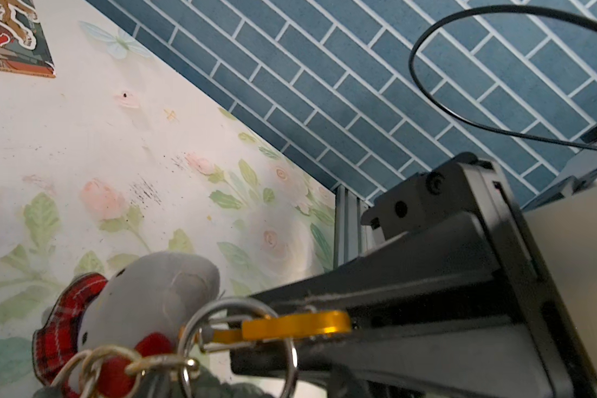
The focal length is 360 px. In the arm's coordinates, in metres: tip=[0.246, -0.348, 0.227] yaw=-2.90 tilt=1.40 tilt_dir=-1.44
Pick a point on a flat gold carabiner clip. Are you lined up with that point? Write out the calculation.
Flat gold carabiner clip: pixel (293, 325)
Going straight down, the gripper lands at: (222, 392)
Offset right in the image ≈ 0.007 m
Offset up in the image ≈ 0.010 m
Image right, in the arm's axes = (cos(yaw), sin(yaw)) = (cos(-2.90), sin(-2.90)) = (-0.971, -0.239)
Image up, in the arm's axes = (-sin(yaw), cos(yaw)) = (0.239, -0.971)
Move = offset right × image right + offset up × image up = 0.007 × (-0.971, -0.239) + 0.010 × (0.239, -0.971) = (-0.004, -0.011) m
Target = tip + move = (0.246, -0.348) + (-0.004, -0.011) = (0.242, -0.359) m
Distance to move = √((-0.004)² + (-0.011)²) = 0.012 m
Lined up (within 0.02 m)? 0.012 < 0.02, so yes
